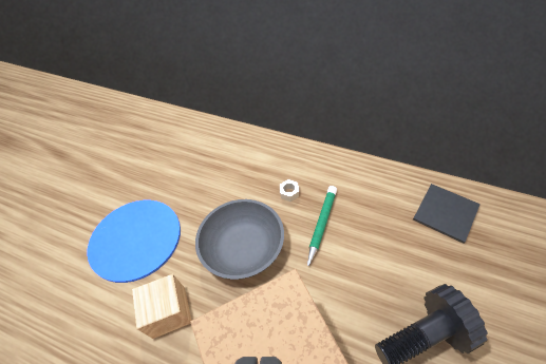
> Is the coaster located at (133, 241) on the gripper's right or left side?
The lateral correction needed for the coaster located at (133, 241) is to the left.
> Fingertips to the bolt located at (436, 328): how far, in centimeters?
Measured at the fingertips, my distance to the bolt located at (436, 328) is 19.2 centimeters.
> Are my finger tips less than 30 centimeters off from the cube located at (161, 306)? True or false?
True
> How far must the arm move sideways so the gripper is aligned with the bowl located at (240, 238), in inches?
The lateral move that lines the hand up with the bowl located at (240, 238) is 1.6 inches left.
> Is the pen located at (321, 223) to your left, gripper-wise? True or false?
False
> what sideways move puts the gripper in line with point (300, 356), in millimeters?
The arm's lateral step to align the jaws with point (300, 356) is 14 millimeters right.
